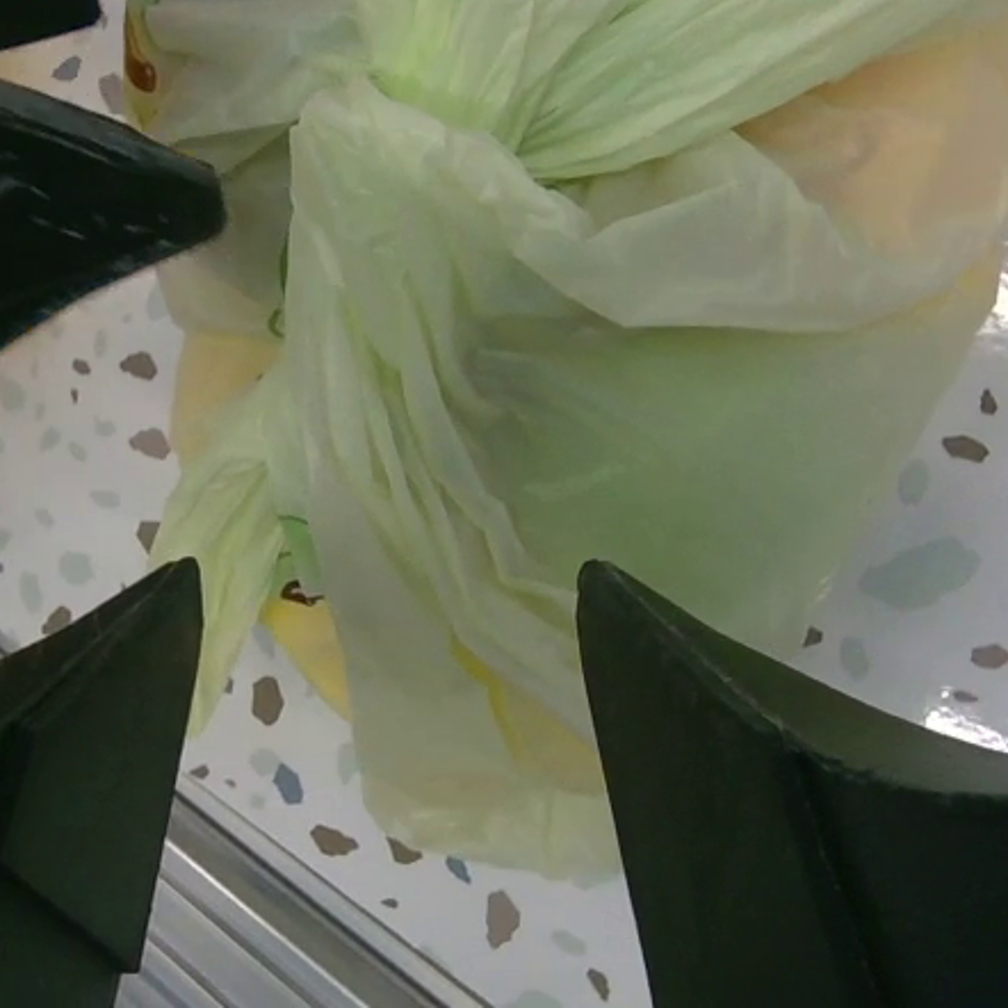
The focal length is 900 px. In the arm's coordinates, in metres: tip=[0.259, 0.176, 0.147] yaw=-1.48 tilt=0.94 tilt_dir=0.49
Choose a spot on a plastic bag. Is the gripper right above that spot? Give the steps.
Plastic bag: at (603, 265)
Going straight down, the gripper lands at: (471, 559)
Gap right in the picture ~ 0.029 m
Gap up in the picture ~ 0.054 m
Picture right, in the arm's axes = (cos(yaw), sin(yaw)) = (cos(-1.48), sin(-1.48)) = (0.091, -0.996)
Picture up, in the arm's axes = (-sin(yaw), cos(yaw)) = (0.996, 0.091)
Move = gap right * picture right + gap up * picture up = 0.029 * (0.091, -0.996) + 0.054 * (0.996, 0.091) = (0.056, -0.024) m
Target = tip + move = (0.259, 0.176) + (0.056, -0.024) = (0.315, 0.152) m
Length of the move = sqrt(0.056**2 + (-0.024)**2) = 0.061 m
Lined up (within 0.02 m)? 0.061 >= 0.02, so no
